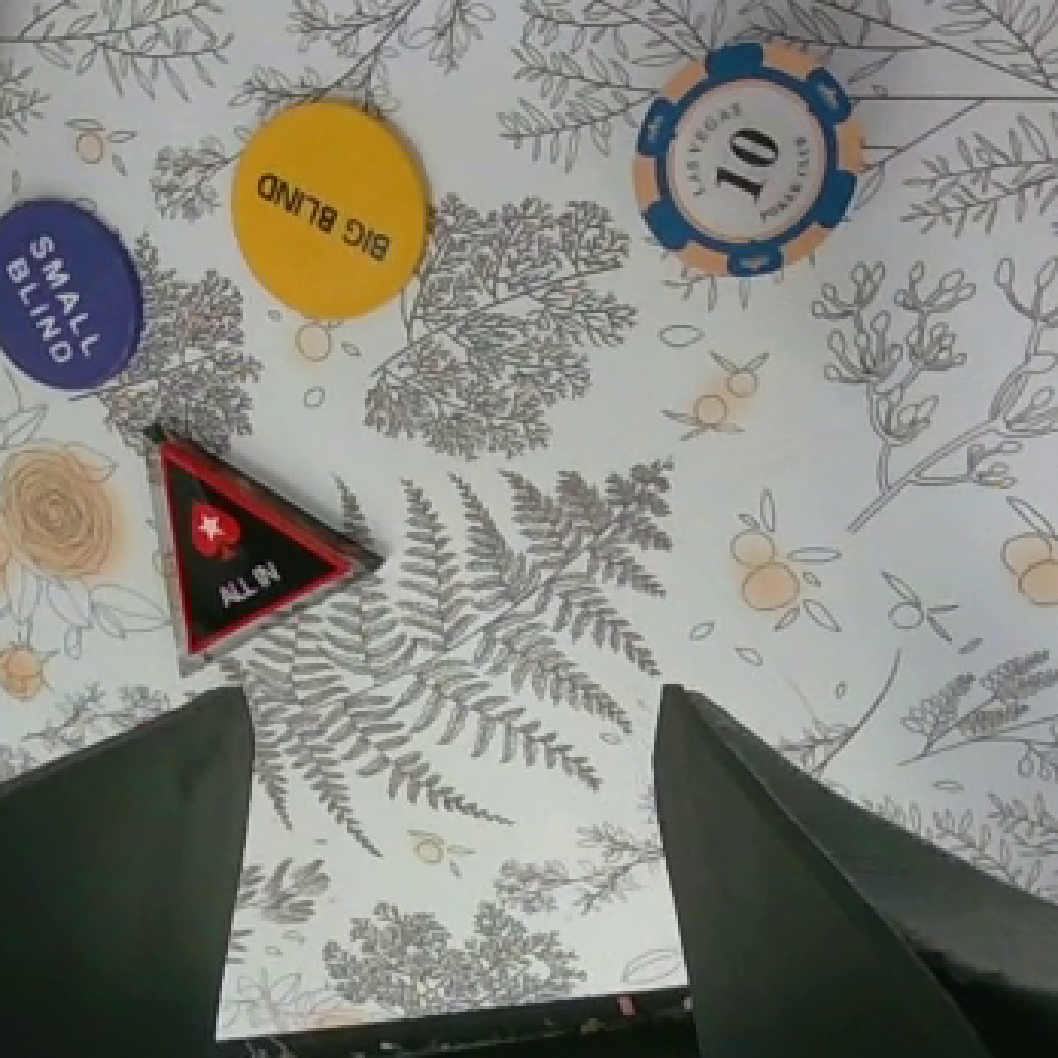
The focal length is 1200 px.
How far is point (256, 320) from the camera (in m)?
0.290
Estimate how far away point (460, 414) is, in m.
0.282
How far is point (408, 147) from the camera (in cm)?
26.2
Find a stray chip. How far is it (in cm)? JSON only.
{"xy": [752, 144], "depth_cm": 21.3}
